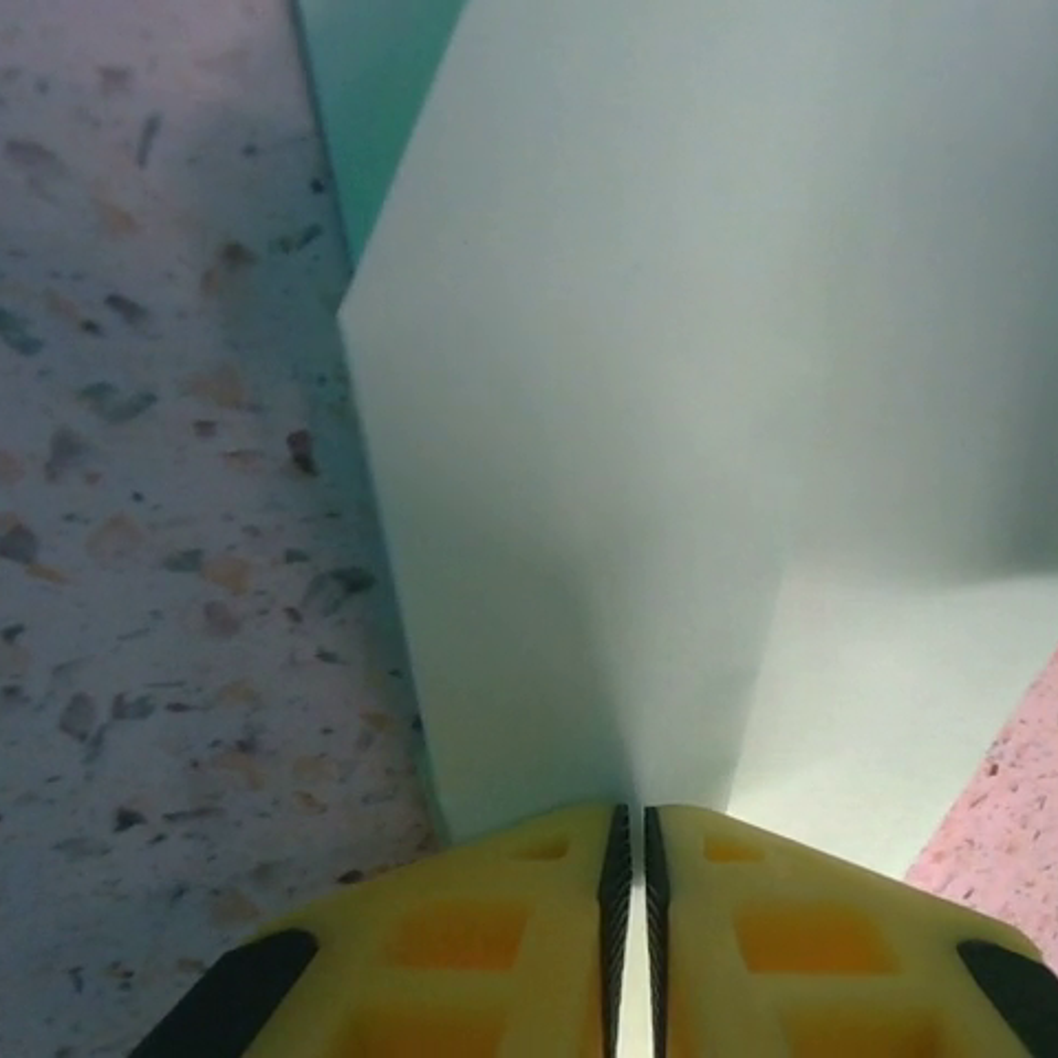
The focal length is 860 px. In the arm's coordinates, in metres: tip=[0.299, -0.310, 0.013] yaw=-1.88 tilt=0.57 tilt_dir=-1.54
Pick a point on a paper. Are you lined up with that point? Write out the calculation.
Paper: at (735, 309)
Spot straight below the gripper: (624, 831)
Offset right in the picture: about 0.012 m
Offset up in the picture: about 0.056 m
Picture right, in the arm's axes = (cos(yaw), sin(yaw)) = (cos(-1.88), sin(-1.88)) = (-0.304, -0.953)
Picture up, in the arm's axes = (-sin(yaw), cos(yaw)) = (0.953, -0.304)
Move = offset right * picture right + offset up * picture up = 0.012 * (-0.304, -0.953) + 0.056 * (0.953, -0.304) = (0.050, -0.028) m
Target = tip + move = (0.299, -0.310) + (0.050, -0.028) = (0.349, -0.338) m
Length of the move = sqrt(0.050^2 + (-0.028)^2) = 0.057 m
Lined up (within 0.02 m)? 0.057 >= 0.02, so no
